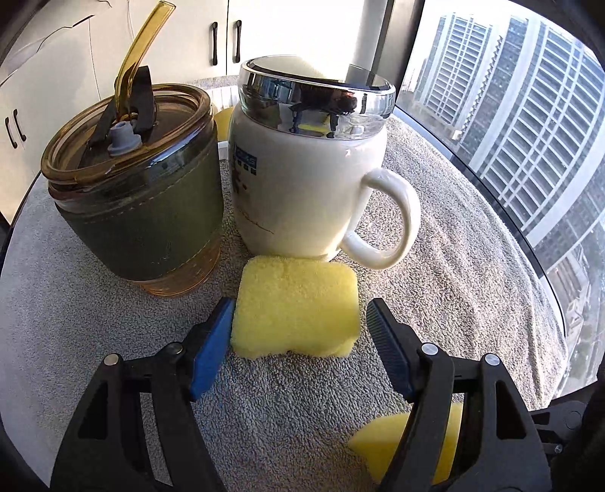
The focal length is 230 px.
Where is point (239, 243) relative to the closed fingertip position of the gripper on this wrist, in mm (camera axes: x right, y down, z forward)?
(-43, -34, 32)

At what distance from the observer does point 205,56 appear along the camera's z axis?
1.395 feet

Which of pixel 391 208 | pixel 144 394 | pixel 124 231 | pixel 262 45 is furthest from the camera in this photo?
pixel 262 45

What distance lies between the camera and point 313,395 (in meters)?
0.109

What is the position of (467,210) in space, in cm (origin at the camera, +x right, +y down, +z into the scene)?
(20.0, -3.8, 22.4)

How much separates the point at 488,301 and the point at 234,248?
0.728ft

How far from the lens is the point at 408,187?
0.097 meters

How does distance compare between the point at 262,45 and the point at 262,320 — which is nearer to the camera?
the point at 262,320

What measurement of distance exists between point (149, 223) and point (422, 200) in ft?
0.783

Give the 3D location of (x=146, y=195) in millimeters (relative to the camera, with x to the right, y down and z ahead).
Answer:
(-54, -16, 67)

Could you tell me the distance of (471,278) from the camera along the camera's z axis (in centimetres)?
16.8

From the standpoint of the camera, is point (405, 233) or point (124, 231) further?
point (405, 233)

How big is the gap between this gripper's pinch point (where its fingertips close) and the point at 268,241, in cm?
4.0

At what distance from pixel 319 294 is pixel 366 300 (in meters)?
0.056

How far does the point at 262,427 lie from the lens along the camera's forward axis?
0.095 meters

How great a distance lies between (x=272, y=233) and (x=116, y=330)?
0.125m

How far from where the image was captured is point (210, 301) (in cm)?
13.6

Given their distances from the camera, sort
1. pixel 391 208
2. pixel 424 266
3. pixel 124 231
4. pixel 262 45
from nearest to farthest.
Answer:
pixel 124 231, pixel 424 266, pixel 391 208, pixel 262 45

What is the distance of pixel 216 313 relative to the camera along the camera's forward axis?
9.5 centimetres

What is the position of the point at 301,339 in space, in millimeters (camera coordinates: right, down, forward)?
(1, 43, 97)

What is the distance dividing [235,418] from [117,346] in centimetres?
8.8

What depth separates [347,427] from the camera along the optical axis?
0.099 m

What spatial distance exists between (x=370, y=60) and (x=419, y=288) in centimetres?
73.0

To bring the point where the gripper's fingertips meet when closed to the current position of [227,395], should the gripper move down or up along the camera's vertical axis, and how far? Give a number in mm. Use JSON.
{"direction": "down", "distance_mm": 49}

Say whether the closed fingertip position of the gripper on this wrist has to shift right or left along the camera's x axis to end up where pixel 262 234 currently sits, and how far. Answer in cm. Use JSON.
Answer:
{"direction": "left", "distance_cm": 2.0}

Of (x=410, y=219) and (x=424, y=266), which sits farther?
(x=424, y=266)

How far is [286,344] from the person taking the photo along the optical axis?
9.7 cm
